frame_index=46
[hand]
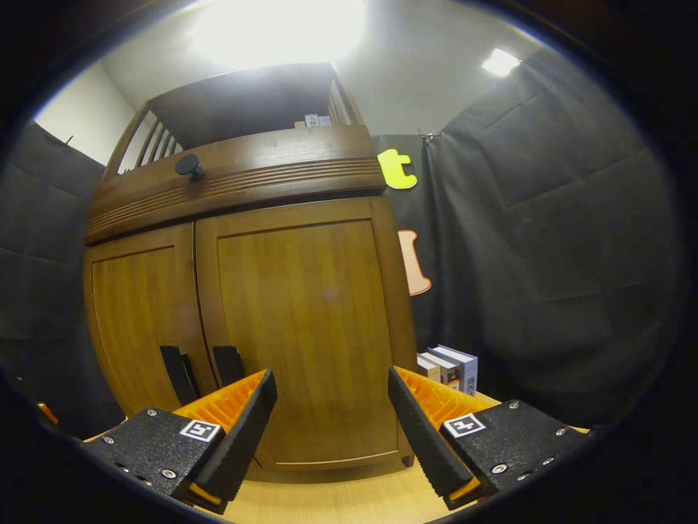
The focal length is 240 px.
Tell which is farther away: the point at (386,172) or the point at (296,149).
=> The point at (386,172).
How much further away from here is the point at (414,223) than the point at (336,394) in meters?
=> 0.795 m.
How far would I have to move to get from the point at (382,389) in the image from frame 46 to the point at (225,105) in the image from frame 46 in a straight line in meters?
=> 0.884 m.
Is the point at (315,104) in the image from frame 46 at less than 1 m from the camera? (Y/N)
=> Y.
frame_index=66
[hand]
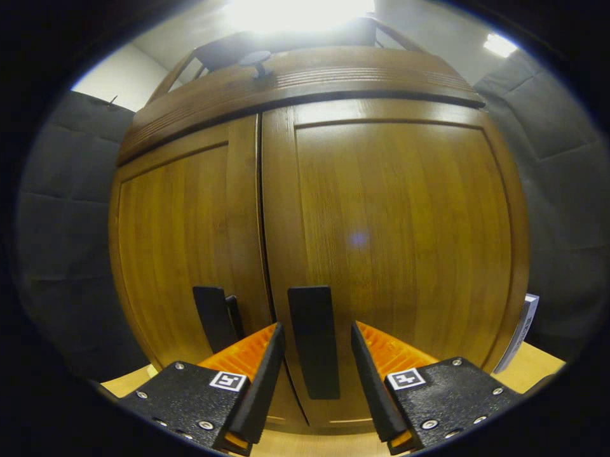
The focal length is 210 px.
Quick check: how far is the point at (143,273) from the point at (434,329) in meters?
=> 0.347 m.
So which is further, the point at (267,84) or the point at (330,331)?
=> The point at (267,84).
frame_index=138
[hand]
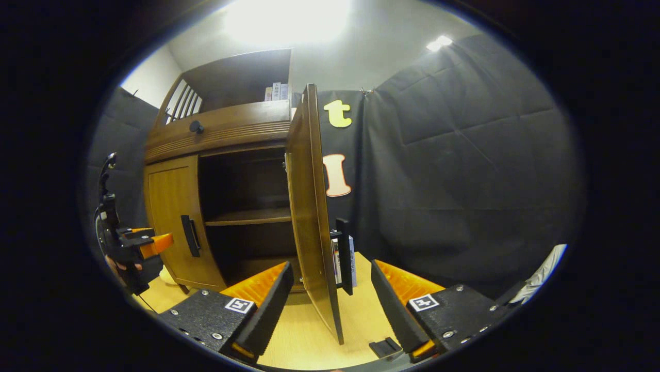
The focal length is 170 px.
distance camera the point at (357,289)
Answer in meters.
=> 0.528 m.
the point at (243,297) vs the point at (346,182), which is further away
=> The point at (346,182).
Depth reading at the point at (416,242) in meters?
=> 0.726 m.
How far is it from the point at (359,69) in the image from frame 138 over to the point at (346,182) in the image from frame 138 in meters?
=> 1.281 m.
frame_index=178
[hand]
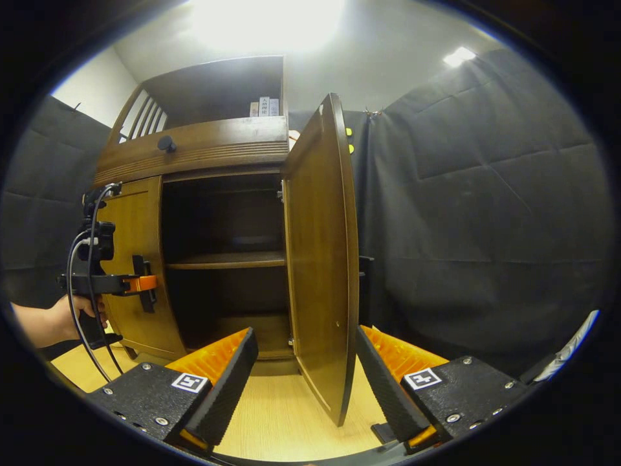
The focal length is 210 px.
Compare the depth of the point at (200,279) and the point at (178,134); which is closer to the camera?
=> The point at (178,134).
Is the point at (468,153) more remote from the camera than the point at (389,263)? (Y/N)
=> N.
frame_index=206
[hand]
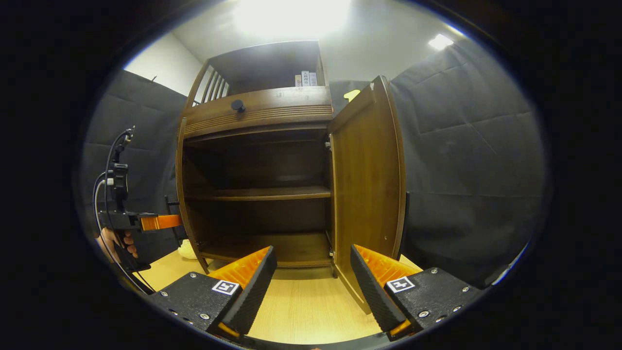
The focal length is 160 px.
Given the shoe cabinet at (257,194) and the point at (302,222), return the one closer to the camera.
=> The shoe cabinet at (257,194).
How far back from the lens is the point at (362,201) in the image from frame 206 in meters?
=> 0.269 m.
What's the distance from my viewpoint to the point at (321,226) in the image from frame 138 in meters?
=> 0.158 m.
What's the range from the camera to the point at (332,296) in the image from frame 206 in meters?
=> 0.374 m.
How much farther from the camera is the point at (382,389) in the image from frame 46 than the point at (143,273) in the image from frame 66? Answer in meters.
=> 0.073 m.
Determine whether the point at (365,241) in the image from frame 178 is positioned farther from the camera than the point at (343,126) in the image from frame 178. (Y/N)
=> Y.
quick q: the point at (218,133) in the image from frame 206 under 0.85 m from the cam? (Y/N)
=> Y.
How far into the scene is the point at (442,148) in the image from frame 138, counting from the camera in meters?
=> 0.603 m.
